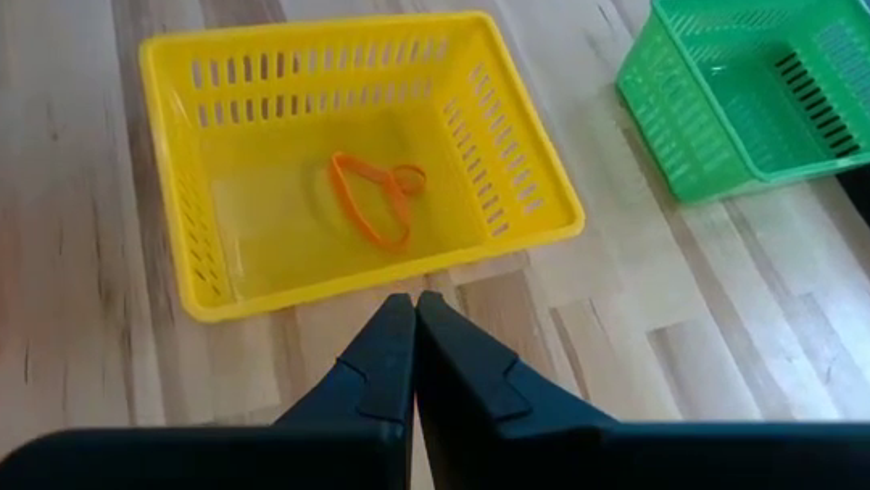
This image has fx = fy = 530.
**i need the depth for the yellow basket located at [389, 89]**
About 25.7 centimeters

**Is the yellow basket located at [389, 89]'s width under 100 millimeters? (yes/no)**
No

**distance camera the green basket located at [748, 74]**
About 34.2 centimeters

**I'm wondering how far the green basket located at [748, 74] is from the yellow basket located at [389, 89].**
About 25.6 centimeters

